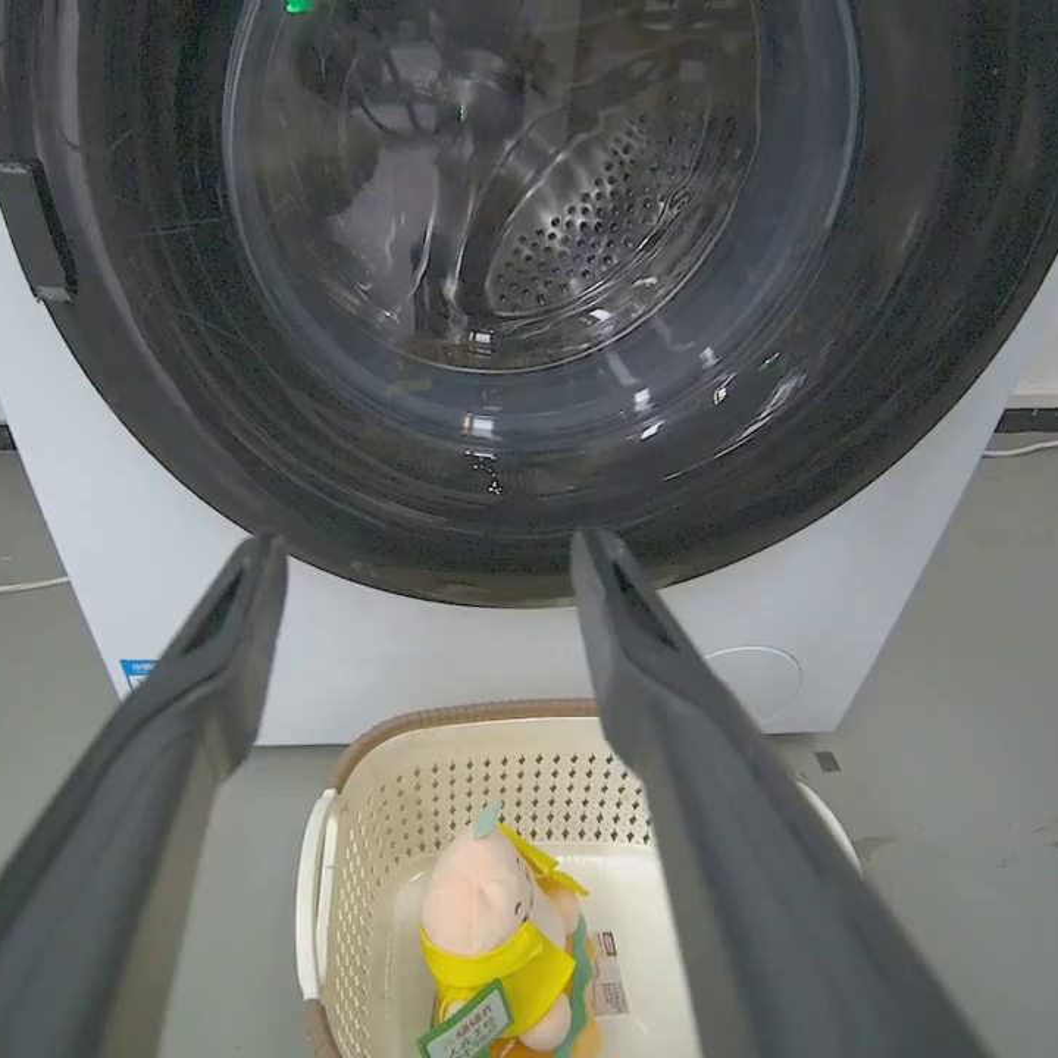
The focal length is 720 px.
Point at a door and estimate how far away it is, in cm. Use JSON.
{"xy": [426, 548], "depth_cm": 43.1}
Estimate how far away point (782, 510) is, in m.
0.407
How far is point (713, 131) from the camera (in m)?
0.369
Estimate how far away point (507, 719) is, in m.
0.496
